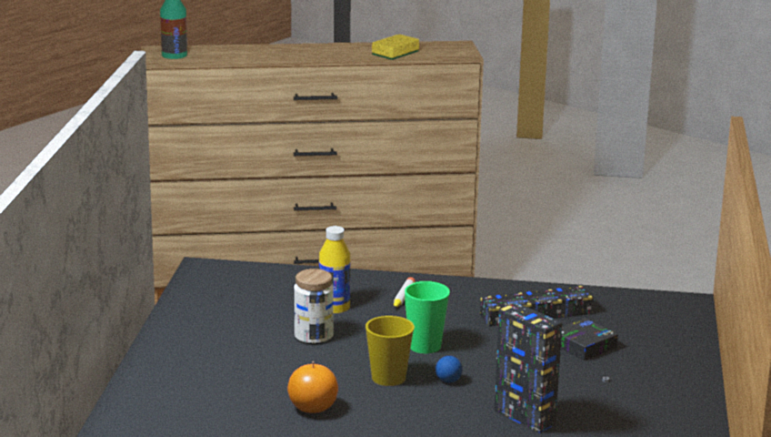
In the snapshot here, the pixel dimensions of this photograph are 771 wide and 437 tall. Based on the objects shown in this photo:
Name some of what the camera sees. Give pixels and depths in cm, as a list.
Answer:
- bottle [337, 267]: 291.5 cm

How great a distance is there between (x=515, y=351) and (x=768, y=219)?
10.311 ft

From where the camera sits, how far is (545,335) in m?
2.51

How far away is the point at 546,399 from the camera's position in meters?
2.56

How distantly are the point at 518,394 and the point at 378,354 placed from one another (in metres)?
0.24

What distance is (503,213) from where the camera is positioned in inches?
217.71

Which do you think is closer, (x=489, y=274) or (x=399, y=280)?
(x=399, y=280)

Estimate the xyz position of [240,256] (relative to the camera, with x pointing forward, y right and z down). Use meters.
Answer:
(4.569, -0.390, 0.101)

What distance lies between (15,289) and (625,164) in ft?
12.11

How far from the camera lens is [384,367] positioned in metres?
2.69

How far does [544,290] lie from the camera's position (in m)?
2.97

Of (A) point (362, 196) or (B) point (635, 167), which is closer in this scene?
(A) point (362, 196)

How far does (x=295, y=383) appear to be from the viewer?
259.1 cm

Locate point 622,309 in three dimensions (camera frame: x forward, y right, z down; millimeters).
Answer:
(2985, 416, 159)

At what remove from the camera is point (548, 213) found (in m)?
5.54

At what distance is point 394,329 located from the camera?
2.73m

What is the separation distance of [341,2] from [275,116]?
2.369ft

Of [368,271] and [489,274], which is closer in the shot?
[368,271]
